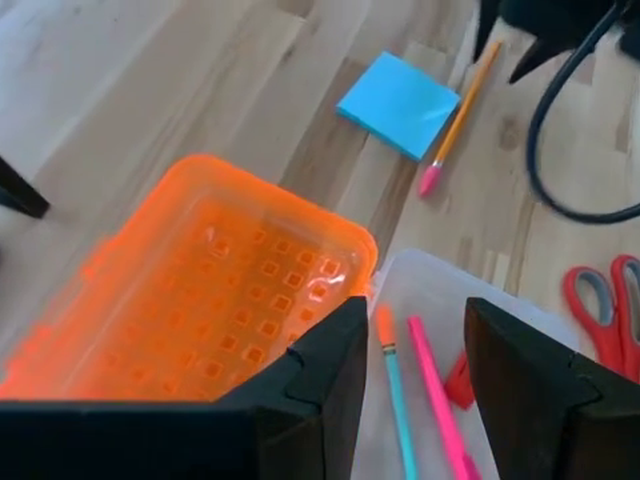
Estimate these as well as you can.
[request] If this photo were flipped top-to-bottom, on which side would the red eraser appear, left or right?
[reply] Right.
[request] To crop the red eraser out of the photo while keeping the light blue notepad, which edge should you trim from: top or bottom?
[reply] Bottom.
